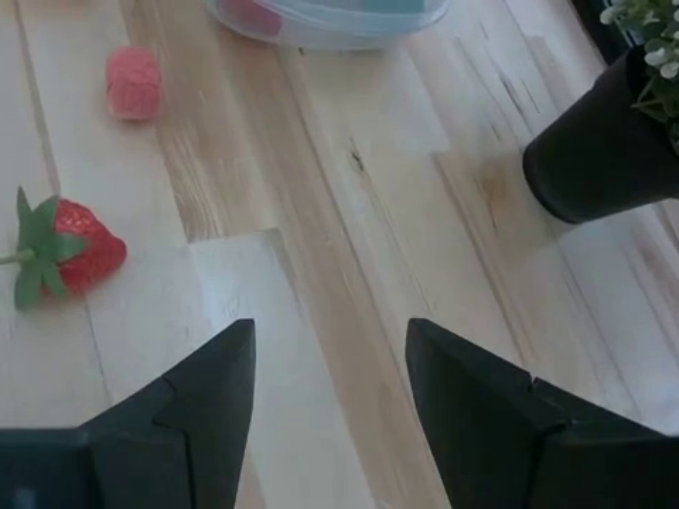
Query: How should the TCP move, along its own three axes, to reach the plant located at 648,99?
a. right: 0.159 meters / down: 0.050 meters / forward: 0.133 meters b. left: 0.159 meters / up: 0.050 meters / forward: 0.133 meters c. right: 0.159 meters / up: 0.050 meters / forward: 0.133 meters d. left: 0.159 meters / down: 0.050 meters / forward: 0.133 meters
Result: c
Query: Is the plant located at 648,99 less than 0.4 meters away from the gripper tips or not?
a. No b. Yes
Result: b
